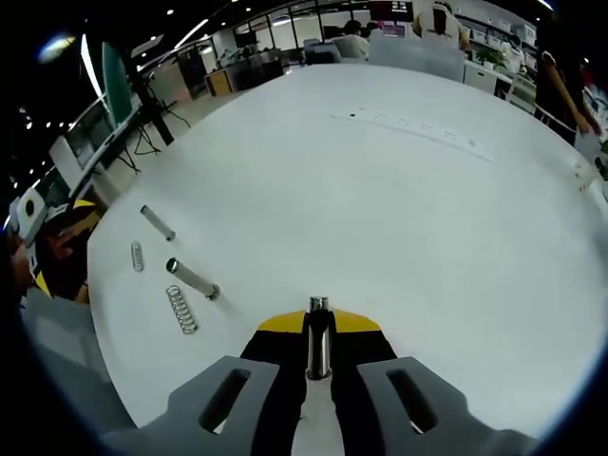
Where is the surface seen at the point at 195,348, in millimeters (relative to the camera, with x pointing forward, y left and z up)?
(132, 105, -112)

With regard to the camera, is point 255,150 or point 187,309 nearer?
point 187,309

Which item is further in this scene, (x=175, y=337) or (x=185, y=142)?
(x=185, y=142)

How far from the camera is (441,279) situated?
0.137m

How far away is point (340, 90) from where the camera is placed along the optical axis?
0.448m

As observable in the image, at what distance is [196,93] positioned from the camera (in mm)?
3885

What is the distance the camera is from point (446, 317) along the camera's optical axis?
0.118 m

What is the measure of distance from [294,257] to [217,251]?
8.6cm

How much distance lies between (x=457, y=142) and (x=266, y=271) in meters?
0.339

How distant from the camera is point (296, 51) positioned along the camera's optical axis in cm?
385.7

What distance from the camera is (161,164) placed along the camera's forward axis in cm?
38.5

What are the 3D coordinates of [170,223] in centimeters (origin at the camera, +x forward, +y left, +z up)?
(23.7, 20.3, 0.0)

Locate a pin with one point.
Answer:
(318, 334)

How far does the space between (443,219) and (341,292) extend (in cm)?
12.4

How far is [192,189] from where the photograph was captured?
0.275m

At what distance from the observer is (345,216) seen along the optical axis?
0.194m

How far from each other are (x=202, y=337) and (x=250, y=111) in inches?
19.99

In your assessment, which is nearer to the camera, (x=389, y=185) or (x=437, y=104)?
(x=389, y=185)
